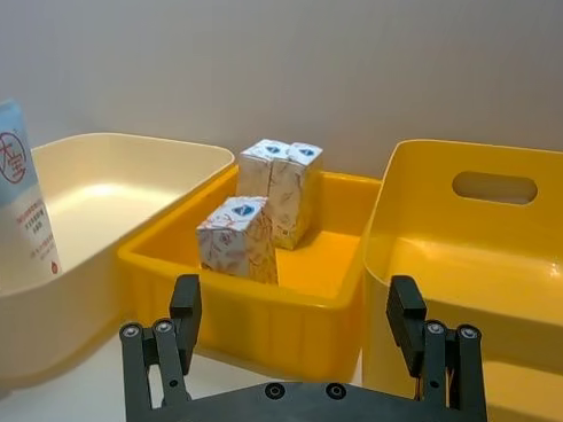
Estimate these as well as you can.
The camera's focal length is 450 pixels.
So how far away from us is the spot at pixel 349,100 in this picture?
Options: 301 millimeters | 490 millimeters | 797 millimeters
490 millimeters

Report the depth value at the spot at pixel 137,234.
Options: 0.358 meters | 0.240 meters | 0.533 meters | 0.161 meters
0.358 meters

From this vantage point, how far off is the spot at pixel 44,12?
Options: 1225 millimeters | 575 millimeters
575 millimeters

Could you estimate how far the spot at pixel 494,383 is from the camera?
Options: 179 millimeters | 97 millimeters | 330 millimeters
330 millimeters

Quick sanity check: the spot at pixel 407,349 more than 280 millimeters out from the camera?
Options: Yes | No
No

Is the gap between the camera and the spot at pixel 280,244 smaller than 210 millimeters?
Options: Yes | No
No

